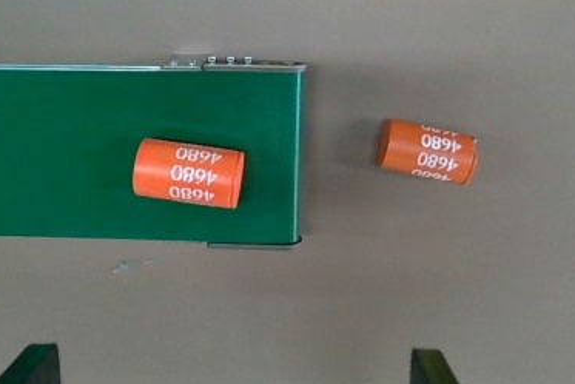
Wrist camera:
the orange cylinder seen at <181, 173> observed depth: 47.3 centimeters
width of the orange cylinder seen at <181, 173>: 4.6 centimeters
